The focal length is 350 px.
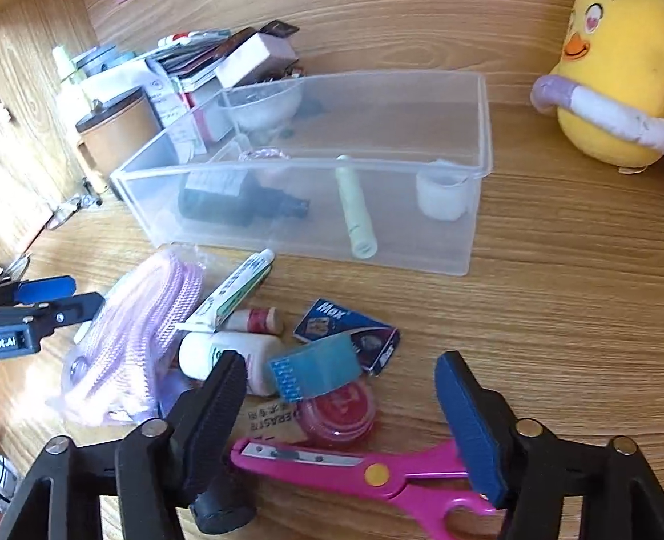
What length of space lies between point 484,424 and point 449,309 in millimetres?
113

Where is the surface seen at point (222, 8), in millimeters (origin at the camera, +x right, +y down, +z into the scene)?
(-146, -342, 352)

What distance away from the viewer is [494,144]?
0.289 meters

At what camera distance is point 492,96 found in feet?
1.132

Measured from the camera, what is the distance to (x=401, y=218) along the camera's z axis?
17.7 centimetres

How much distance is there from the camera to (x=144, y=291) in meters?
0.194

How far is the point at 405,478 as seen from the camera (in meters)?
0.116

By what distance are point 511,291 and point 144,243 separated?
0.983ft

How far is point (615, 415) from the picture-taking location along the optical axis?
0.377 feet

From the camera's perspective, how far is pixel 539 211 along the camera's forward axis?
0.218m

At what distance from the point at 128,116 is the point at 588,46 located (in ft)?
1.413

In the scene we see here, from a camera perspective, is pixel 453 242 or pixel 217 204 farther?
pixel 217 204

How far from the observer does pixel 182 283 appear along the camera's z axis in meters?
0.186

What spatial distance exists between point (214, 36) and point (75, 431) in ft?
1.368

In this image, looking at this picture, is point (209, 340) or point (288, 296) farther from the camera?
point (288, 296)

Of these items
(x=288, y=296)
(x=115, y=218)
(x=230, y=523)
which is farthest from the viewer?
(x=115, y=218)

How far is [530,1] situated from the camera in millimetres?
244

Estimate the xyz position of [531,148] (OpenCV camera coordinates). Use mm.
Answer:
(184, -113, 275)

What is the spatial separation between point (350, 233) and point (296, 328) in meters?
0.061

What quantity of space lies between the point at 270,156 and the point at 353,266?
0.182 metres

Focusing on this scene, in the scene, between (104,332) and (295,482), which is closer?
(295,482)

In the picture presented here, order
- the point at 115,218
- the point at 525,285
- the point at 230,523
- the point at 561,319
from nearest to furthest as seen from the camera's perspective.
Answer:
the point at 230,523 < the point at 561,319 < the point at 525,285 < the point at 115,218

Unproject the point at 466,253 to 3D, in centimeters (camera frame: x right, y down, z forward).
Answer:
(7.2, -0.9, 18.0)
